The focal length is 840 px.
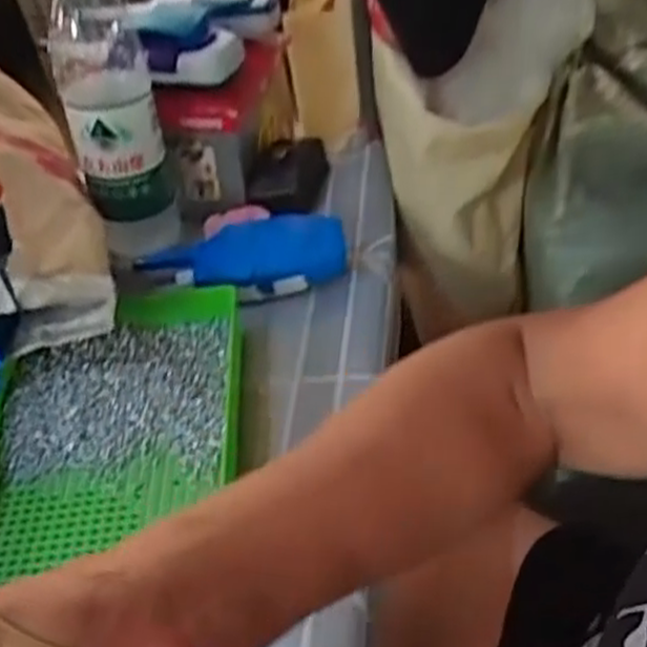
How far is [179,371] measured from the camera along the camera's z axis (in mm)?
513

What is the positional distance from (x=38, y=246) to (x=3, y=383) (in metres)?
0.086

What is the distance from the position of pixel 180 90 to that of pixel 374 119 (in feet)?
0.558

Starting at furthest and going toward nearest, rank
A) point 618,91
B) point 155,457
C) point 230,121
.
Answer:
point 618,91 > point 230,121 > point 155,457

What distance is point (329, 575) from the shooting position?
308mm

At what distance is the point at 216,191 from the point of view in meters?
0.647

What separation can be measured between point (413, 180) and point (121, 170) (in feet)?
0.675

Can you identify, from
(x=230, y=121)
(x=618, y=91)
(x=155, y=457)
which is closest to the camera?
(x=155, y=457)

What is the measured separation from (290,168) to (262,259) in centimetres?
11.0

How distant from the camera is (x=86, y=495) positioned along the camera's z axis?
1.516 feet

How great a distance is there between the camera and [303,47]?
24.47 inches

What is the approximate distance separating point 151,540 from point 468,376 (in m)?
0.157

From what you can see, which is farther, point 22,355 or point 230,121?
point 230,121

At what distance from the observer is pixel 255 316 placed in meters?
0.587

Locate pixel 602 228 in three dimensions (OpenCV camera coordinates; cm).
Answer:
(20.8, -7.0, 62.5)

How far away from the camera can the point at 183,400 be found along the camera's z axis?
1.615 feet

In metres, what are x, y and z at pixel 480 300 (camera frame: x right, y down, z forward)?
(0.135, -0.019, 0.718)

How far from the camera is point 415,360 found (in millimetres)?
370

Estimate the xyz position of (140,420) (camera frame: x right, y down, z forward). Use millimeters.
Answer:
(-106, 57, 488)

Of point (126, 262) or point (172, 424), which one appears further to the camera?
point (126, 262)

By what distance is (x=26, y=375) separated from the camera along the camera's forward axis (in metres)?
0.514

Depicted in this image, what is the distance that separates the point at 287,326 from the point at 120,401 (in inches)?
5.62

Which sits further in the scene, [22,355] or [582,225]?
[582,225]
